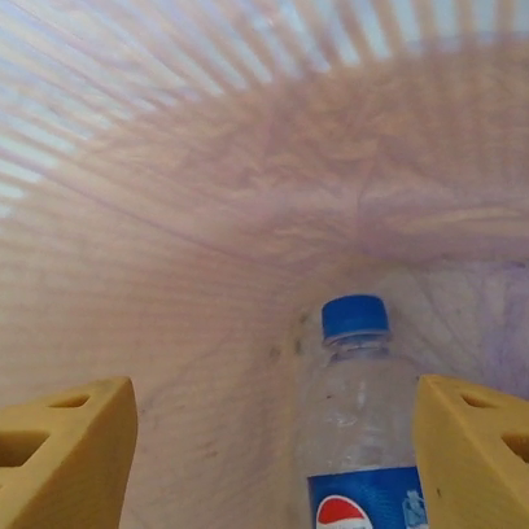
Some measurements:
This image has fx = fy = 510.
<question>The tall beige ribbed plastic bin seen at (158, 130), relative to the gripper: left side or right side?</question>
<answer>left</answer>
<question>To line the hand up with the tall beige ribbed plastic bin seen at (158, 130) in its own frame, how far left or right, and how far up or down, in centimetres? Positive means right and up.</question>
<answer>(-2.4, 4.1)</answer>
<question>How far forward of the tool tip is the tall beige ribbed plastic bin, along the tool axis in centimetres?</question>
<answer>3.3</answer>
